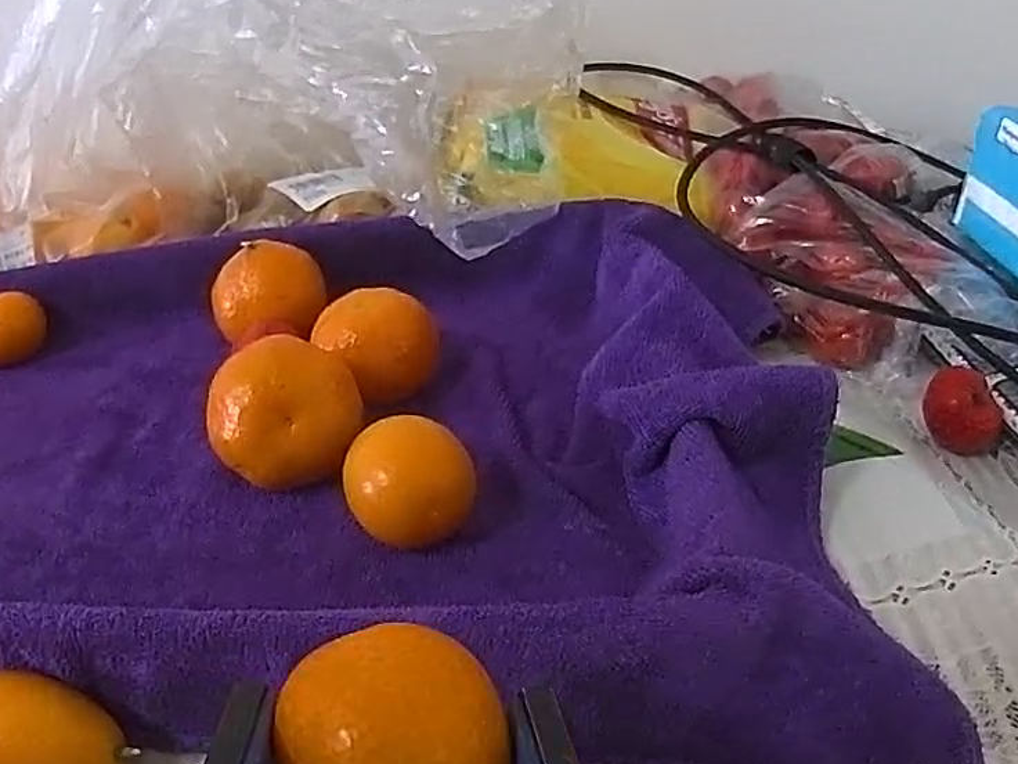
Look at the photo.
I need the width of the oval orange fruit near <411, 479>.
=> Probably around 3.4 centimeters.
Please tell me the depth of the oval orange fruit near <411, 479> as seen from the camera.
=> About 20.6 centimeters from the camera.
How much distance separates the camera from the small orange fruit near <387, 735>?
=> The depth is 10.1 centimeters.
